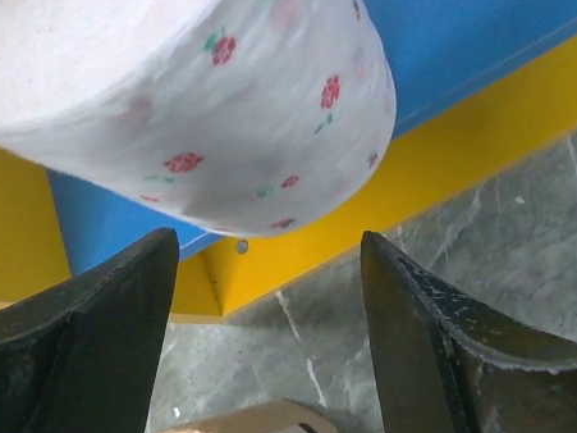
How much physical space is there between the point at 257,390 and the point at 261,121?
0.253 m

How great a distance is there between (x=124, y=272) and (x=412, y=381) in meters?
0.064

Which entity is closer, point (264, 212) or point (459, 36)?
point (264, 212)

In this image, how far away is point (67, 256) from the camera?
0.226m

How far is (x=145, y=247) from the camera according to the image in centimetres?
12.8

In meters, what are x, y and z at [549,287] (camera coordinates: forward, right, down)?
(0.284, 0.147, 0.040)

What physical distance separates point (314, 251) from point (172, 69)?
24.9 cm

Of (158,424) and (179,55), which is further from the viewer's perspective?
(158,424)

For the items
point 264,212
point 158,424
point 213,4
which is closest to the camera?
point 213,4

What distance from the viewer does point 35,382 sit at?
2.95 inches

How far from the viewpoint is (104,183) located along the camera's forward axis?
0.125 metres

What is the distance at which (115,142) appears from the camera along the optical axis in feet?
0.334

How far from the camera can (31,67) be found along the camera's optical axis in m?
0.094

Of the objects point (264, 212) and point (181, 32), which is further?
point (264, 212)

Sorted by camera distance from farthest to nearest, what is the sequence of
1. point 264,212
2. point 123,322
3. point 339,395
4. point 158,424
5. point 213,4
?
point 158,424 → point 339,395 → point 264,212 → point 123,322 → point 213,4

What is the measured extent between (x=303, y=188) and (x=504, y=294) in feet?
0.615

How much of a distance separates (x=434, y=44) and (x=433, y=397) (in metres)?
0.142

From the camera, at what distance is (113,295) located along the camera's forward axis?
0.103 meters

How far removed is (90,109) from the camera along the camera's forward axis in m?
0.090

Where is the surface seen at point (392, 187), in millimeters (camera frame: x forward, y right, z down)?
(322, 67, -19)

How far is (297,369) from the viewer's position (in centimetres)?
32.6

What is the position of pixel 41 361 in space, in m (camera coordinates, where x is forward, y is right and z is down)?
(0.077, -0.038, 0.022)

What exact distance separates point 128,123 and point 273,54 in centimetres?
3.4
